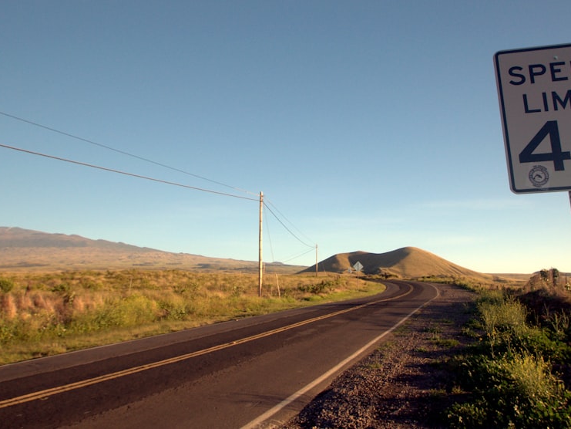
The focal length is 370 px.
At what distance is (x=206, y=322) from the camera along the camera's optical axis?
56.1ft

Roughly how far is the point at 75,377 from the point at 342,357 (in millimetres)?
5942

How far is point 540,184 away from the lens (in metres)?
2.24

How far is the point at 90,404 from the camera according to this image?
6.38m

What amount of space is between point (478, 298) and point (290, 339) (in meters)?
15.6

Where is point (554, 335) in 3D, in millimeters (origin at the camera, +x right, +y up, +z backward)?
(6943, -3120, -9078)

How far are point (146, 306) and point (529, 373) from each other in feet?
57.6

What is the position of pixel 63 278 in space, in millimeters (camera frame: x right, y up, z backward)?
(-22434, -6516, -40089)

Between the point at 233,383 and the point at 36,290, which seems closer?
the point at 233,383

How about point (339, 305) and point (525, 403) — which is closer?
point (525, 403)

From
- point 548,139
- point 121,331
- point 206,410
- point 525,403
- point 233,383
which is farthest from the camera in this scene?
point 121,331

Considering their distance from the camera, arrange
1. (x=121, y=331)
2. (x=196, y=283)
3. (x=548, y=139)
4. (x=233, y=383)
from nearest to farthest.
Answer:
(x=548, y=139) < (x=233, y=383) < (x=121, y=331) < (x=196, y=283)

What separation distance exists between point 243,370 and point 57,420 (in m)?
3.53

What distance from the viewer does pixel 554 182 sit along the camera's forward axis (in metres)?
2.21

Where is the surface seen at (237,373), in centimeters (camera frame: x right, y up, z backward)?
(-100, -340, -812)

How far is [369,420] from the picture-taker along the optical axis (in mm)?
5277

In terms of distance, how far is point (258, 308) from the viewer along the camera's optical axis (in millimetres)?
23038

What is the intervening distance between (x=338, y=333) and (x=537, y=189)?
11566mm

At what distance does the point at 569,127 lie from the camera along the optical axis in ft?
7.36

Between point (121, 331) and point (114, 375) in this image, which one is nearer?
point (114, 375)

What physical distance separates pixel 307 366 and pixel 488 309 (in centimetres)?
992

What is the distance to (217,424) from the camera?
5417 mm

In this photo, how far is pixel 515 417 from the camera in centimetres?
443
